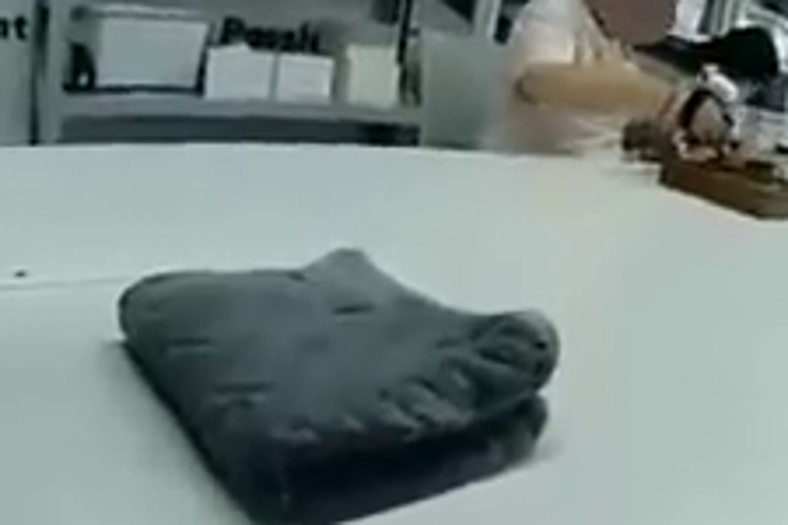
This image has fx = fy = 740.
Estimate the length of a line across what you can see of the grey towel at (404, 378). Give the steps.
Real size: about 18.3 cm
Edge pixels: (174, 409), (556, 358)
Size in pixels = sqrt((556 - 174)^2 + (409 - 358)^2) = 385 px
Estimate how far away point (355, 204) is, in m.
0.848
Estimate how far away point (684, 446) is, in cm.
40.2
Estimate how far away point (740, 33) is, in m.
2.030
